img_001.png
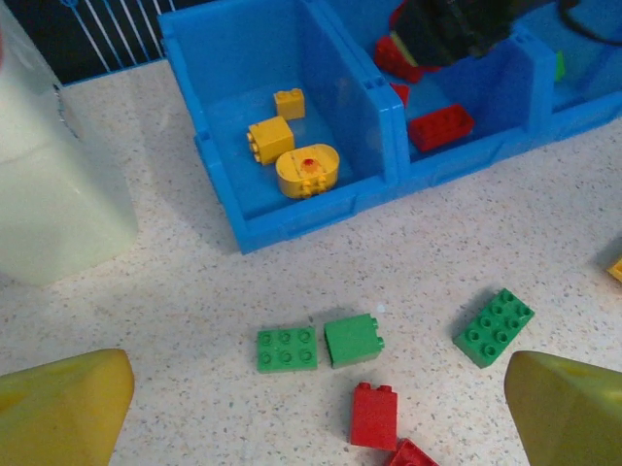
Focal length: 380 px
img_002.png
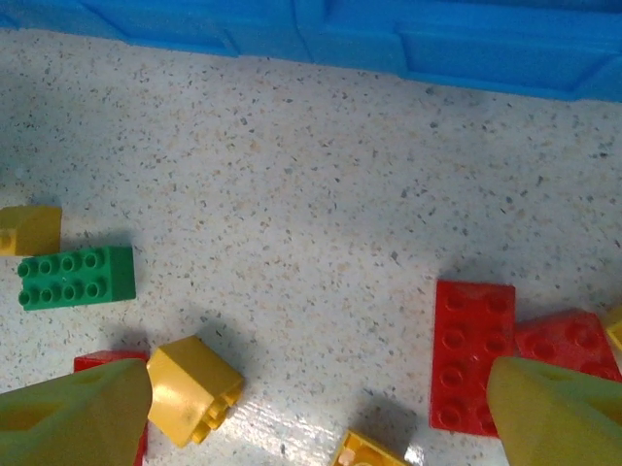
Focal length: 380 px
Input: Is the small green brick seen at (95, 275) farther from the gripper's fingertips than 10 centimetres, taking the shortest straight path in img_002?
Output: yes
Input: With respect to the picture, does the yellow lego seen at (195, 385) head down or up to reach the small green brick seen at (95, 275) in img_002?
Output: up
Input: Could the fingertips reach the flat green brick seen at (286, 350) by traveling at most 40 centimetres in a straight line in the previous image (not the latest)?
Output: yes
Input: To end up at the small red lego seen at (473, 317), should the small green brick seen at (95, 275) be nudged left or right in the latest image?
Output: right
